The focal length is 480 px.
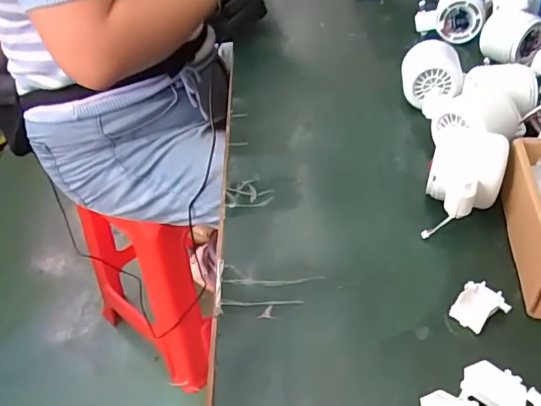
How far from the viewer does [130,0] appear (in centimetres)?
56.5

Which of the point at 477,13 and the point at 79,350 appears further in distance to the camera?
the point at 79,350

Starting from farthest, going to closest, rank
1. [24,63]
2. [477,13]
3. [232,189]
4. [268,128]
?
[24,63]
[477,13]
[268,128]
[232,189]

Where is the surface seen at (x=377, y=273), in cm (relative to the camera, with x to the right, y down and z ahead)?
(7.5, 5.0, 33.2)

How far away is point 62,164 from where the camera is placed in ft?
2.413

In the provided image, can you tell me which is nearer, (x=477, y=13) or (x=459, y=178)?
(x=459, y=178)

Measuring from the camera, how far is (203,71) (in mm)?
749

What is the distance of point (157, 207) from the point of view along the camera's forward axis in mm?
754

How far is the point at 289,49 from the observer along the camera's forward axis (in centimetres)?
64.8

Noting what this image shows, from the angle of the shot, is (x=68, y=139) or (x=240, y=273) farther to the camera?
(x=68, y=139)

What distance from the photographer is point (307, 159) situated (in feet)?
1.416

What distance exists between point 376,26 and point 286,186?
423 mm

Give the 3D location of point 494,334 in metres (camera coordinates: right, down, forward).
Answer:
(0.141, 0.083, 0.294)

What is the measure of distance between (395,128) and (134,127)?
39.2cm

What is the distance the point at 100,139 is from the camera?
70.5cm

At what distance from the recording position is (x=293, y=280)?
1.092 feet

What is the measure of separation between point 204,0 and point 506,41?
0.359 meters

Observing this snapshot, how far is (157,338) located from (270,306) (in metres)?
0.753

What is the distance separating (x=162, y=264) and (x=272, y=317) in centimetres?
60.9

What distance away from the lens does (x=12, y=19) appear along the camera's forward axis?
2.058 feet

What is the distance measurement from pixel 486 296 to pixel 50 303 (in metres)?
1.222

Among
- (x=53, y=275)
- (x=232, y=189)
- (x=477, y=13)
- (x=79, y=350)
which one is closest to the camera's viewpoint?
(x=232, y=189)

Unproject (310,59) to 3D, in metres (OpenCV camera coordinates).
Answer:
(0.056, -0.195, 0.661)
